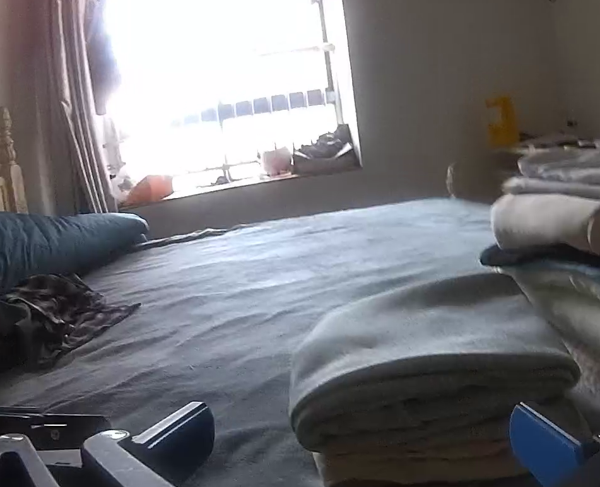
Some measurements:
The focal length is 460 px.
Find the distance between the spot at (272,205) and the camera. 2.54m
Between the spot at (163,26) and the spot at (289,317), what's the distance? 2.69m
Depth to the spot at (178,36), please. 2.81m
Kindly provide the distance between the spot at (231,26) and the spot at (583,64). 2.10m
What's the as-the-crow-flies distance from the spot at (272,205) to the spot at (178,36)? 1.35m
Is the spot at (289,317) at less than 1.4m from the camera? Yes or no? yes
How far off is the spot at (583,64) from whoever took this picture? 1.98m
What distance is the spot at (426,358) from the camera at? 0.32m
